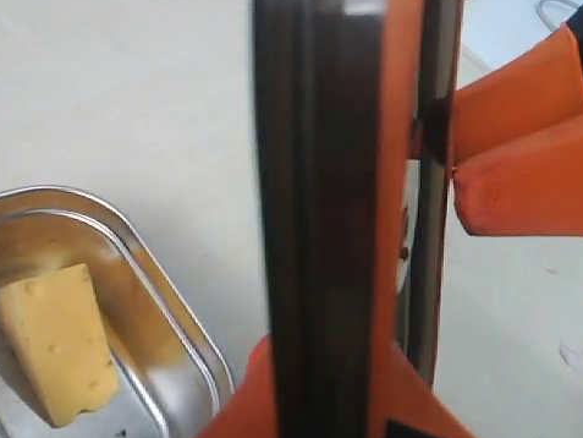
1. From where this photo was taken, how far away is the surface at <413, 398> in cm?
about 8.9 centimetres
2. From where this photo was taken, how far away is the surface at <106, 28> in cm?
about 43.6 centimetres
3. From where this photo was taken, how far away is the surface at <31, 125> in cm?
about 36.1 centimetres
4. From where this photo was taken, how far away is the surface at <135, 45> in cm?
about 43.8 centimetres
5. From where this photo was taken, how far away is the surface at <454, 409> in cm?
about 36.7 centimetres
